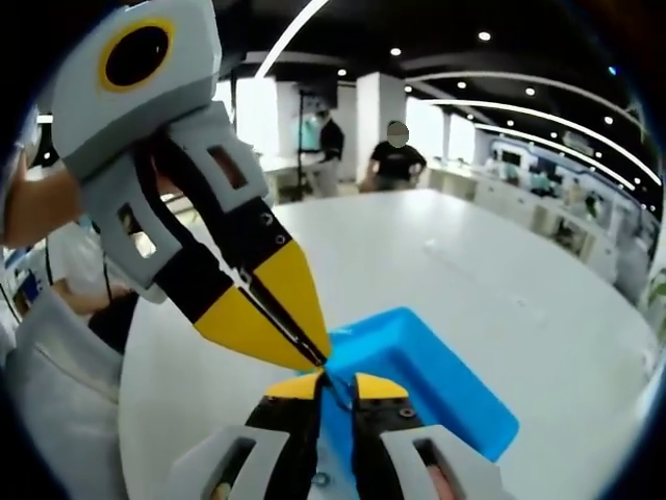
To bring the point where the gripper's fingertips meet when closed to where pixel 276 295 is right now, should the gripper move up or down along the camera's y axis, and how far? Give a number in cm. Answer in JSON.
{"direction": "up", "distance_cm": 5.0}

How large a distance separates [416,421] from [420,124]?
4833 millimetres

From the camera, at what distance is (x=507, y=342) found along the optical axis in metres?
0.223

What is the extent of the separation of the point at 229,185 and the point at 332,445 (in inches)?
7.96

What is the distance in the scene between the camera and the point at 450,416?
0.152 m

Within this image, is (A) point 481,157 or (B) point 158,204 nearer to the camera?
(B) point 158,204

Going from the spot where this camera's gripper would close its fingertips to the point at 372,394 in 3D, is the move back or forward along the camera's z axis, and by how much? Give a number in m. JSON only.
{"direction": "back", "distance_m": 0.043}

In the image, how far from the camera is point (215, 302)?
7.1 centimetres

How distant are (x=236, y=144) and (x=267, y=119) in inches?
147.39

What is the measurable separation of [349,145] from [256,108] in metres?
1.739

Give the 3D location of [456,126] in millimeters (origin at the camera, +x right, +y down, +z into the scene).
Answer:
(2792, -3187, 3812)

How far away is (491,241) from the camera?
1.663 feet

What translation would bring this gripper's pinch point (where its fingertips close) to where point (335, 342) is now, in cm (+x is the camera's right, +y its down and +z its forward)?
(-0.5, 1.2, 7.1)

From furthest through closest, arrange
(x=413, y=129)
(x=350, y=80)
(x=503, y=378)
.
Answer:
(x=413, y=129) > (x=350, y=80) > (x=503, y=378)

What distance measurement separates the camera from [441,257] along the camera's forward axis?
1.376 ft

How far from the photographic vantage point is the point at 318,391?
0.086 meters

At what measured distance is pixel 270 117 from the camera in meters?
2.861

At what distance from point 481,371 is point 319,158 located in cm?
217.9

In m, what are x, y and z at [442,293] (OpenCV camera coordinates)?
(0.172, 0.048, 0.323)

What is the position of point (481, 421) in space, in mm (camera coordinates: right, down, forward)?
(125, 136, 121)

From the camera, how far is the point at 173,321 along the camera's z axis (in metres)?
0.255

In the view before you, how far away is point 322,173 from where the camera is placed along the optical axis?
2049 millimetres

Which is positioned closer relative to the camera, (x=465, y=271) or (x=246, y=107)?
(x=465, y=271)

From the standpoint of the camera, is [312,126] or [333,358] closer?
[333,358]

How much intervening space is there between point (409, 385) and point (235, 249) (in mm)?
207

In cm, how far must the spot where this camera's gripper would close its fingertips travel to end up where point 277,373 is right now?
11.9

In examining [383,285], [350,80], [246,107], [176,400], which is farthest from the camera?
[350,80]
